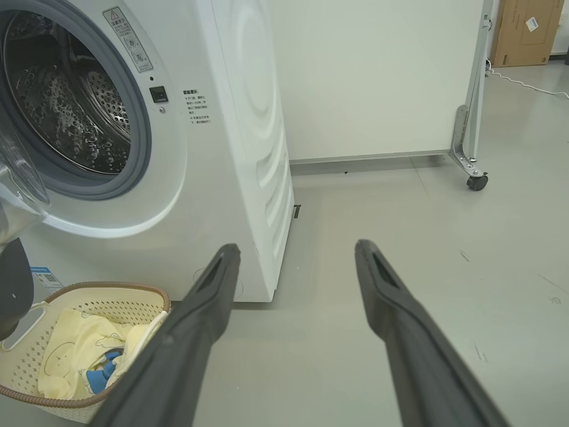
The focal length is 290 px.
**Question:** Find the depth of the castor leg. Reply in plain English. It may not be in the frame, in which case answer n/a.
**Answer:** I'd say 935 mm.

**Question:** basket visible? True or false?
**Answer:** True

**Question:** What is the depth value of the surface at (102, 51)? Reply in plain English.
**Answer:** About 406 mm from the camera.

